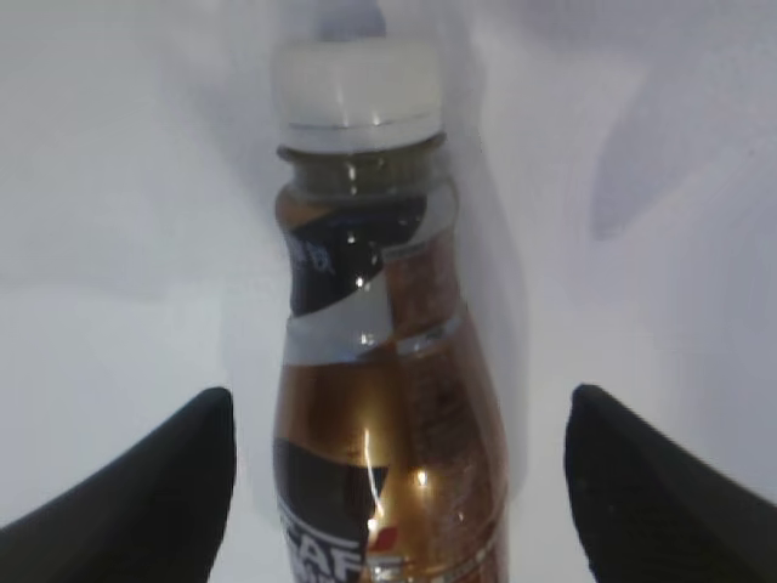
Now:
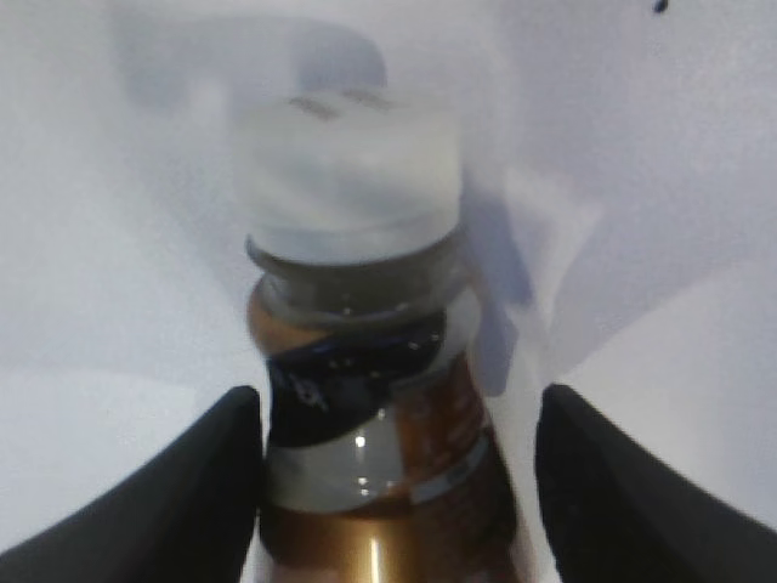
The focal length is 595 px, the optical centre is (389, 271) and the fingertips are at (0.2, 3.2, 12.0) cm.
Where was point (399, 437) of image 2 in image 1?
[388, 297]
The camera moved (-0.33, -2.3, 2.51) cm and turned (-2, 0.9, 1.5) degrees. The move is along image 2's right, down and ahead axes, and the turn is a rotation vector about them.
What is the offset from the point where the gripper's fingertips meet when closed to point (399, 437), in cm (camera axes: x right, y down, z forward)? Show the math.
Match in image 1: (388, 297)
Lens distortion: small
Corrected for the turn = (388, 297) rotated by (2, -0.9, -1.5) degrees = (379, 276)
Disparity in y = 276 - 437 = -161 px
Pixels from centre = 276 - 271 = 5 px
Depth = (focal length × move down - pixels from centre × move ahead) / disparity = (595 × (-2.3) - 5 × 2.51) / (-161) = (-1368.5 - 12.55) / (-161) = -1381.05 / (-161) = 8.6 cm
Right of the camera = (x - centre x) × depth / focal length = (399 - 389) × 8.6 / 595 = 0.1 cm
Down from the camera = (y - centre y) × depth / focal length = (437 - 271) × 8.6 / 595 = 2.4 cm
Offset = (right, down, depth) - fingertips = (0.1, 2.4, 8.6) - (0.2, 3.2, 12.0) = (-0.1, -0.8, -3.4) cm
Between the fingers? no
